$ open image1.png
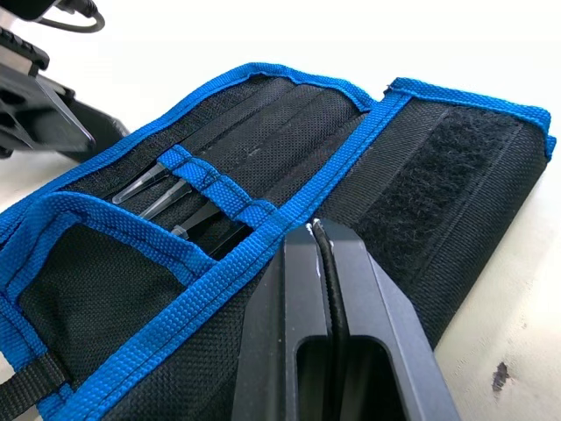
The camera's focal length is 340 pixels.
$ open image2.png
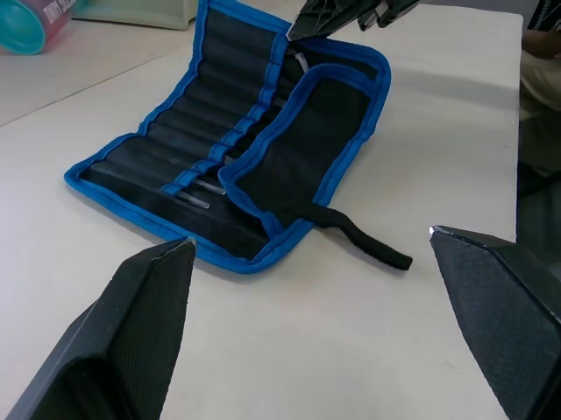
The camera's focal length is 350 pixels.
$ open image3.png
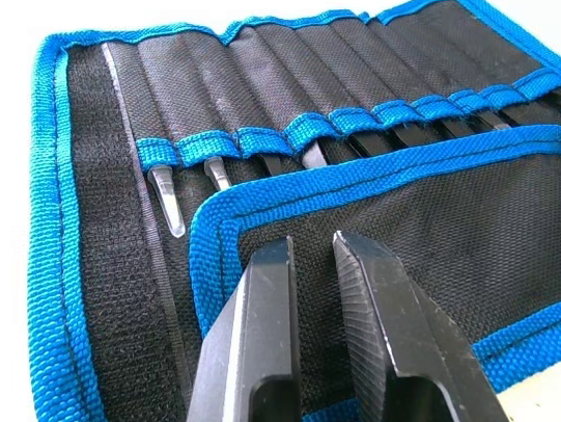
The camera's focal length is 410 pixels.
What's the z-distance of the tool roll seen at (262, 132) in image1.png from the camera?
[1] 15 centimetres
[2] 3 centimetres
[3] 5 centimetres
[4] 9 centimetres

1

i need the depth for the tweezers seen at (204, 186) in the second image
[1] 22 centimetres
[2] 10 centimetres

1

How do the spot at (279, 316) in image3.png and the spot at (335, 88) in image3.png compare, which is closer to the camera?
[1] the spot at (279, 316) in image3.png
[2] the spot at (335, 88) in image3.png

1

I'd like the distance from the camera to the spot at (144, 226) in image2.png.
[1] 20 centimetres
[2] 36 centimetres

1

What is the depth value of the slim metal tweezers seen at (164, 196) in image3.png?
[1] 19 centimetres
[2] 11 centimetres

2

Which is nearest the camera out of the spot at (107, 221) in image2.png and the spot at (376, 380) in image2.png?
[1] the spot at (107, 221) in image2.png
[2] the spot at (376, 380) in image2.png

2

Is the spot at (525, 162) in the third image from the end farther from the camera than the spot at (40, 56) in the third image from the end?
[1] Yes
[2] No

2

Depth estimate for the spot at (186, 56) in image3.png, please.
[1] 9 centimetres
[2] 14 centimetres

2

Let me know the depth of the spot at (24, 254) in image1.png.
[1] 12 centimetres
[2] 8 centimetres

1

